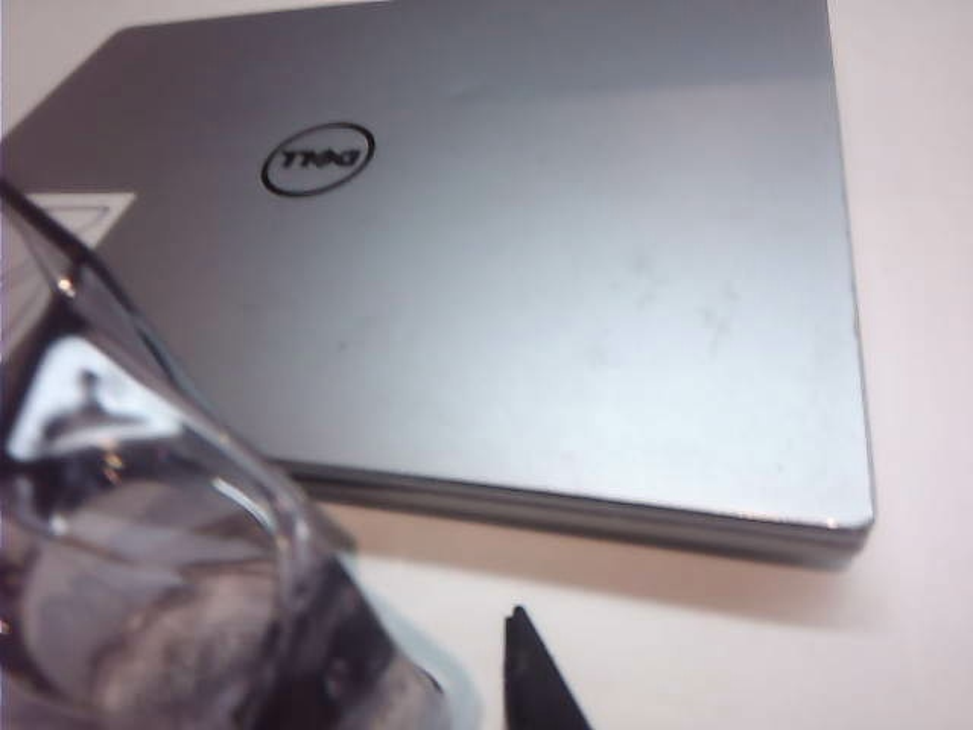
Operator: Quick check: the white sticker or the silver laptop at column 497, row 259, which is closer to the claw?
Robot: silver laptop
